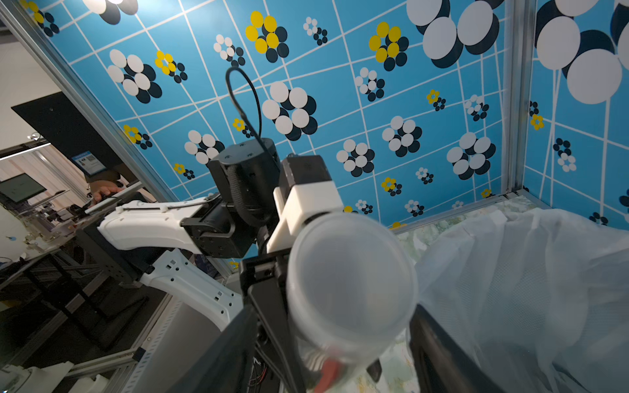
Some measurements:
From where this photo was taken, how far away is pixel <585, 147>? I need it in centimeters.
44.5
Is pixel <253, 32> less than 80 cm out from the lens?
Yes
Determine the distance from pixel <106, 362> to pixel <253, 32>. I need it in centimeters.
99.6
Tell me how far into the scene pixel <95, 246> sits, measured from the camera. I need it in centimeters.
33.1
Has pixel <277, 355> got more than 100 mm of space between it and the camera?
Yes
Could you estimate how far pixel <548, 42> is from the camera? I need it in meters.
0.451
